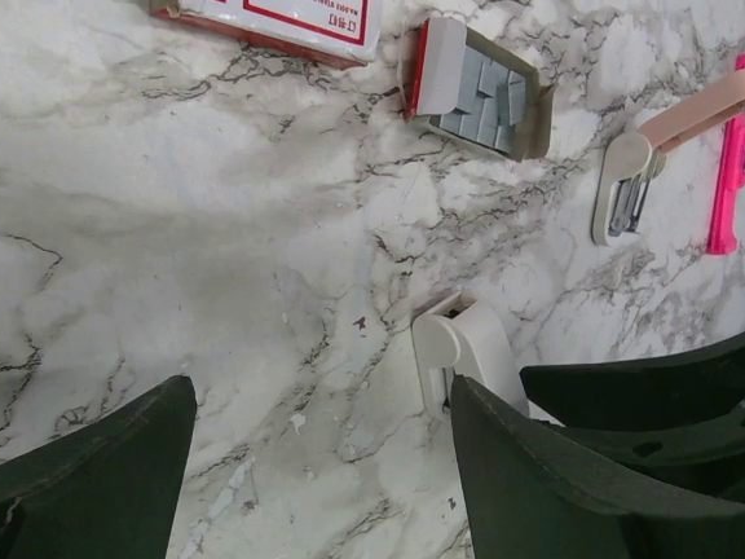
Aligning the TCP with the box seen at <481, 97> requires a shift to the right.
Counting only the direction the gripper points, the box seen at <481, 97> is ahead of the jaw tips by 6 in.
